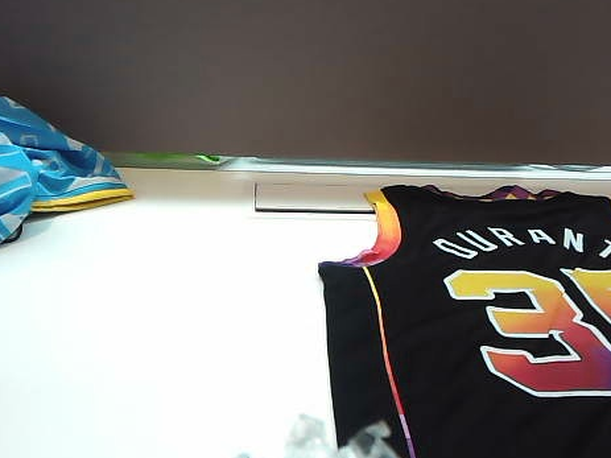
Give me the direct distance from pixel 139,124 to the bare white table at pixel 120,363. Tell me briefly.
That's roughly 407 millimeters.
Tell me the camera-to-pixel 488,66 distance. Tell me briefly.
Maybe 720 millimeters.
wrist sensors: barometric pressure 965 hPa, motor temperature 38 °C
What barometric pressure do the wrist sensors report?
965 hPa
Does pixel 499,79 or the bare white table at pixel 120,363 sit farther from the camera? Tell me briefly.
The more distant is pixel 499,79.
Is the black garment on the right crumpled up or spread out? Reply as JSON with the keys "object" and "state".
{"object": "black garment", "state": "spread out"}
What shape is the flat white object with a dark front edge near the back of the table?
Long, thin rectangle
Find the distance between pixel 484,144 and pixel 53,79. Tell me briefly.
I get 529 millimeters.
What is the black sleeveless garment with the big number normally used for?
Wearing for basketball
